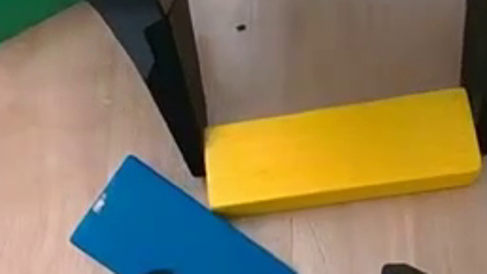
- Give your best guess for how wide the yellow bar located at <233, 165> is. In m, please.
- 0.027 m
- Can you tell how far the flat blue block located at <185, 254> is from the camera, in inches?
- 6.8 in
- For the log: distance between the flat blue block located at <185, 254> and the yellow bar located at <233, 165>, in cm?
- 2.9 cm
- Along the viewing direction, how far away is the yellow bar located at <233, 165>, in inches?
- 6.9 in
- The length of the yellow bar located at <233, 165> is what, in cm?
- 7.5 cm
